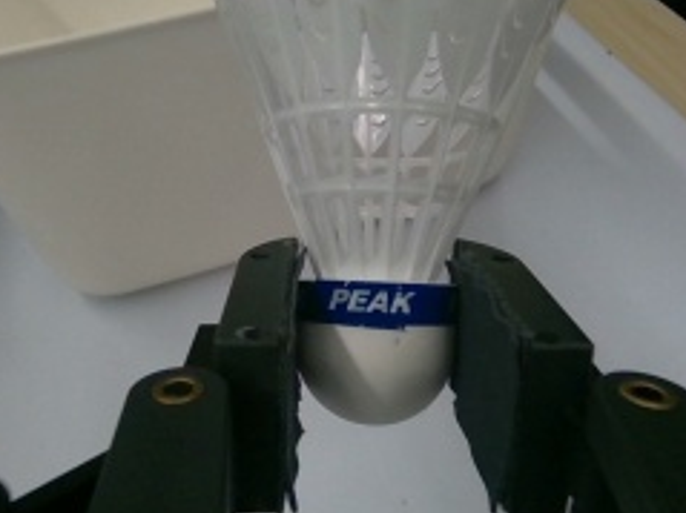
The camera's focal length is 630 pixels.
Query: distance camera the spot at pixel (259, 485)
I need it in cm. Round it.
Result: roughly 8 centimetres
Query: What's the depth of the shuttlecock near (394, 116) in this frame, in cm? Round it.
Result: roughly 8 centimetres
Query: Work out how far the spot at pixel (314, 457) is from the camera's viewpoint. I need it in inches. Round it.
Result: roughly 10 inches
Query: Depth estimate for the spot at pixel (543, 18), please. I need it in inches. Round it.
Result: roughly 3 inches
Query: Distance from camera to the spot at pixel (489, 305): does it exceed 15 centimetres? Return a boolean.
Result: false
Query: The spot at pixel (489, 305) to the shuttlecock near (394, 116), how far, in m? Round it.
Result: roughly 0.03 metres
